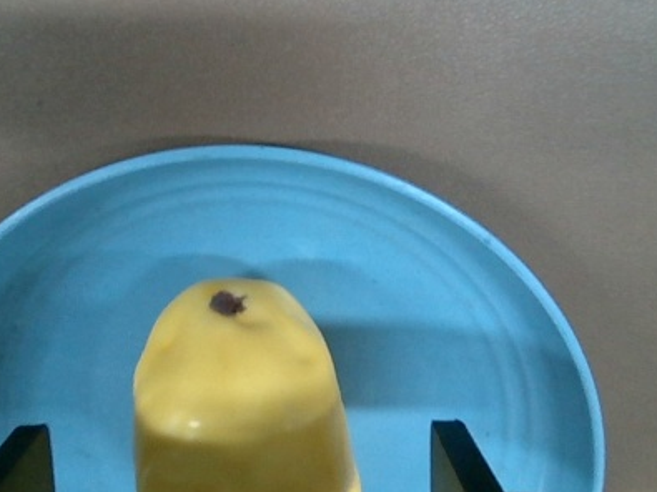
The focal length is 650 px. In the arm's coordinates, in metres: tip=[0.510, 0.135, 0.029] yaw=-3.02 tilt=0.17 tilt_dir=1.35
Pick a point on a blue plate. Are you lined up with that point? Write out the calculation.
Blue plate: at (464, 305)
Spot straight below the gripper: (242, 439)
Offset right in the image: about 0.060 m
Offset up in the image: about 0.027 m
Image right, in the arm's axes = (cos(yaw), sin(yaw)) = (cos(-3.02), sin(-3.02)) = (-0.993, -0.121)
Image up, in the arm's axes = (-sin(yaw), cos(yaw)) = (0.121, -0.993)
Move = offset right * image right + offset up * image up = 0.060 * (-0.993, -0.121) + 0.027 * (0.121, -0.993) = (-0.056, -0.034) m
New position = tip + move = (0.510, 0.135) + (-0.056, -0.034) = (0.454, 0.101) m
Length of the move = sqrt((-0.056)^2 + (-0.034)^2) = 0.066 m
Lined up (within 0.02 m)? 0.066 >= 0.02, so no
